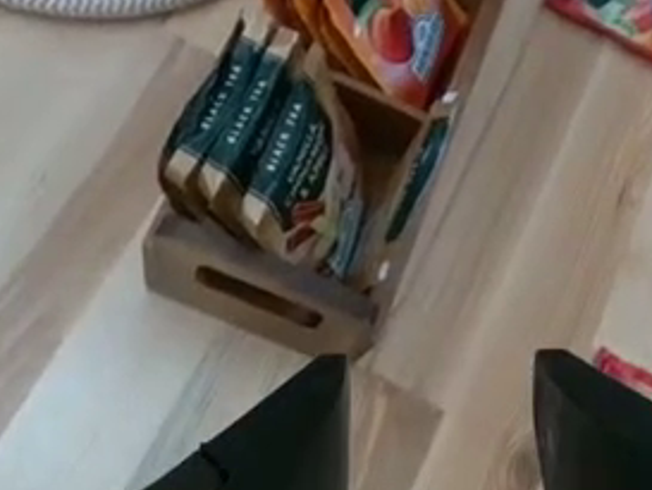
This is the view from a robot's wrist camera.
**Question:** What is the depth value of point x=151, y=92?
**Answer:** around 31 centimetres

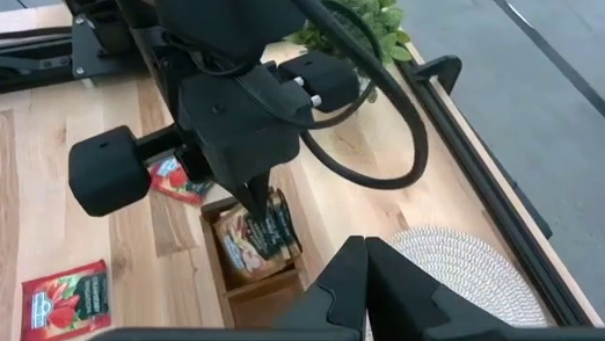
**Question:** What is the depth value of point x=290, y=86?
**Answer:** around 19 centimetres

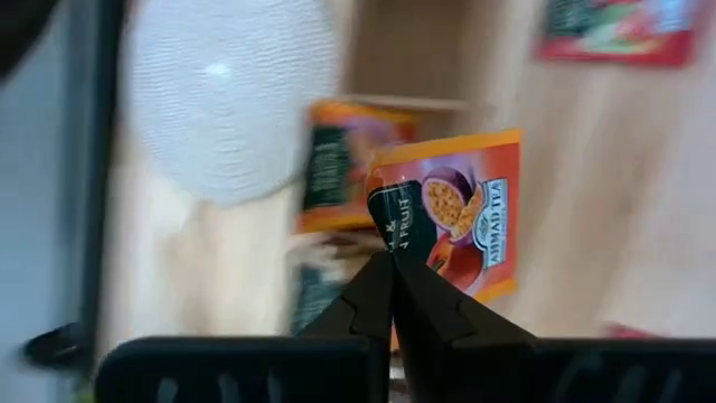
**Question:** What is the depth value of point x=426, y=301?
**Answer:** around 7 centimetres

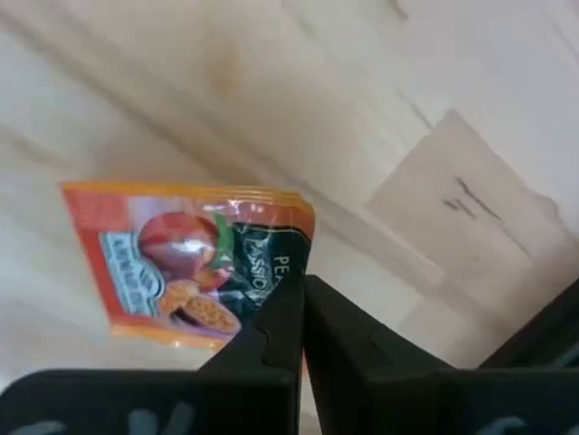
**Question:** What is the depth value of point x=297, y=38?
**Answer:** around 11 centimetres

